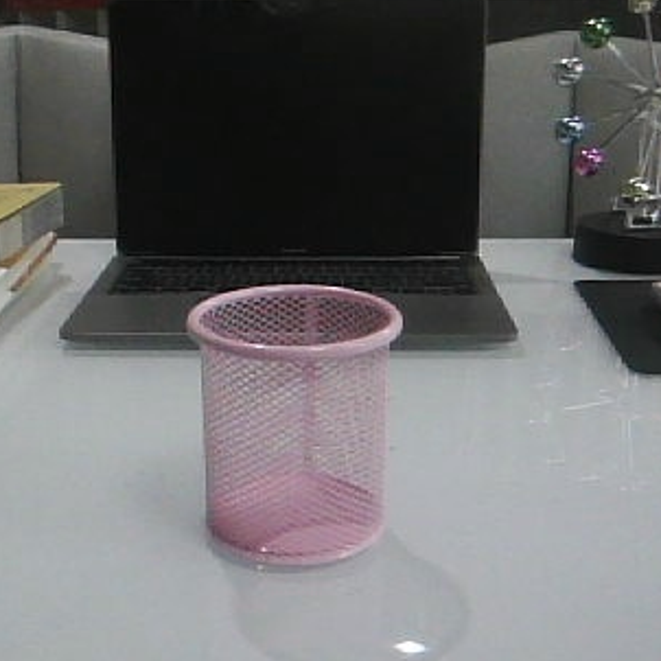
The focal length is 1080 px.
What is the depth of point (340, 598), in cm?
43.9
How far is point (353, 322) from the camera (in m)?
0.483
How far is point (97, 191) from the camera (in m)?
1.238
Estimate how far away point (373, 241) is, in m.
0.891
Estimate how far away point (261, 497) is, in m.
0.442
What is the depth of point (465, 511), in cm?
50.7
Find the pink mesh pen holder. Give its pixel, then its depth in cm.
(296, 377), 41.9 cm
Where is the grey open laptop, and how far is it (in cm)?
(320, 141), 87.3 cm
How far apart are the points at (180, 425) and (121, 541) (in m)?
0.135
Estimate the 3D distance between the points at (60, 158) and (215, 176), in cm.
43.3
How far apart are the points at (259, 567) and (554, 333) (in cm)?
37.4
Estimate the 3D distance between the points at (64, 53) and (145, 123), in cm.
46.3
